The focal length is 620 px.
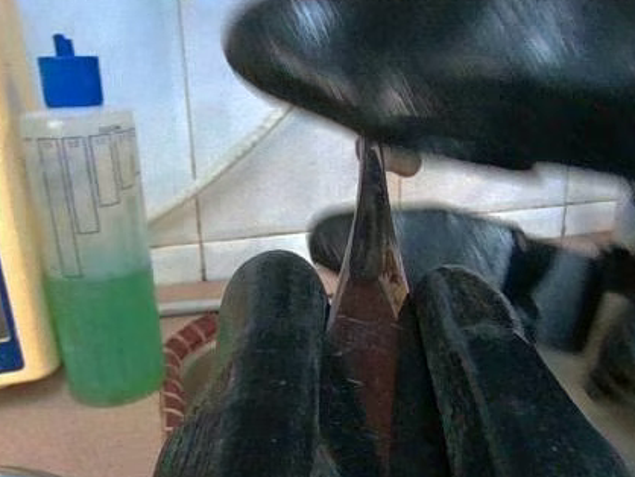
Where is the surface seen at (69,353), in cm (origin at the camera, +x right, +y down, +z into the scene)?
(-14.6, 6.8, 35.4)

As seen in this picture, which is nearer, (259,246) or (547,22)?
(547,22)

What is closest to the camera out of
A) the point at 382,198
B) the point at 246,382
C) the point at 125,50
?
the point at 246,382

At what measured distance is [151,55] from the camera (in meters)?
0.494

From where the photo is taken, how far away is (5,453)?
324mm

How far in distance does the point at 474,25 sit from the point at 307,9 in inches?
0.92

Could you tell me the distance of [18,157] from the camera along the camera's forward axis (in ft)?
1.059

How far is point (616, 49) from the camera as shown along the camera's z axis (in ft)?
0.256

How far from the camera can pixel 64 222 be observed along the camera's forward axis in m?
0.327

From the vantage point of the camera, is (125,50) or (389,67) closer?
(389,67)

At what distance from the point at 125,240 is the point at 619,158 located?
29.9cm

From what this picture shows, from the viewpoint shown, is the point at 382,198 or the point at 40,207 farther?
the point at 40,207

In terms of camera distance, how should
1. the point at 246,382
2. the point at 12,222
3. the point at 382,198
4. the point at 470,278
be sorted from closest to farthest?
the point at 246,382
the point at 470,278
the point at 382,198
the point at 12,222

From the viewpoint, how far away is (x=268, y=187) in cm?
54.9

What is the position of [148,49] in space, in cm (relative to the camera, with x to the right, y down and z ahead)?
(-13.6, -15.1, 49.3)

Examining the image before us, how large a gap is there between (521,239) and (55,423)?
0.995 ft

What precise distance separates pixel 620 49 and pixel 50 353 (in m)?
0.353

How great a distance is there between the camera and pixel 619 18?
0.258 ft

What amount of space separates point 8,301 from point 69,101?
0.115 m

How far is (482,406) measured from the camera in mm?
65

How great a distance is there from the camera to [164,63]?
49.9cm

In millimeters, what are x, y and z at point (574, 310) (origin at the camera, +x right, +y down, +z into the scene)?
(62, 18, 146)
